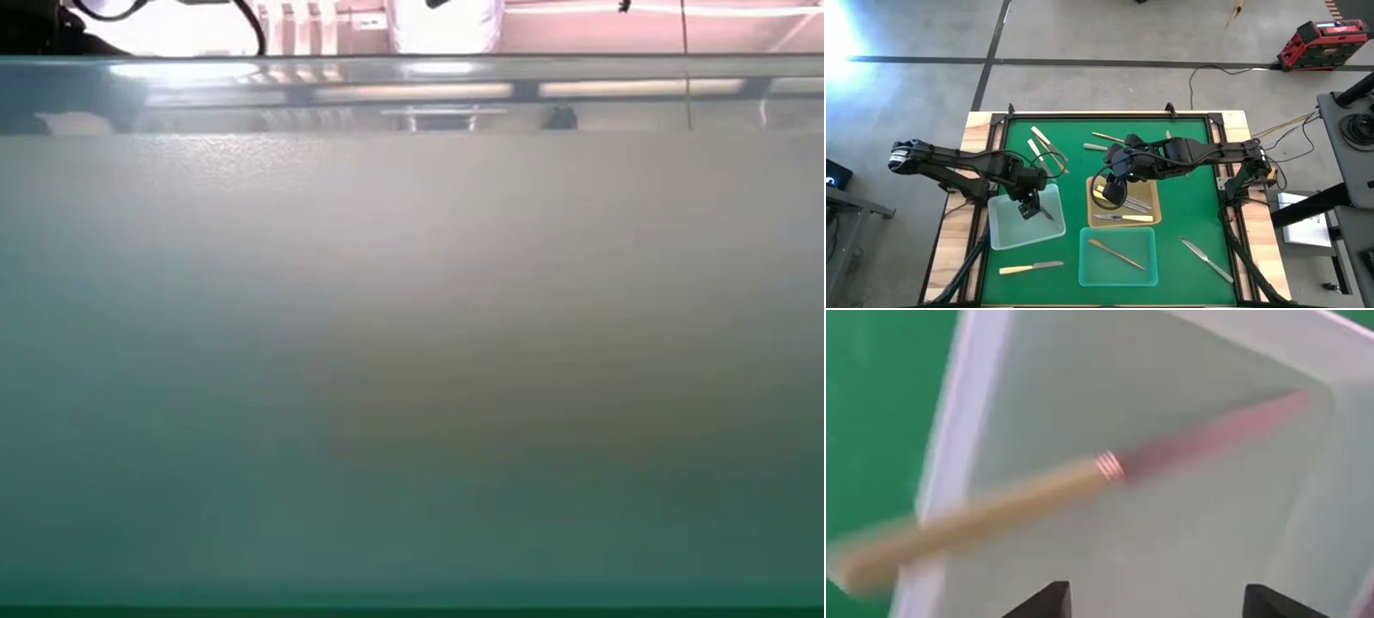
The planar move that aligns the end effector with the knife near (1035, 495) is 4.2 cm to the left and 1.1 cm up.
Measured along the approach axis, the fingertips are short of the knife near (1035, 495) by 6.0 cm.
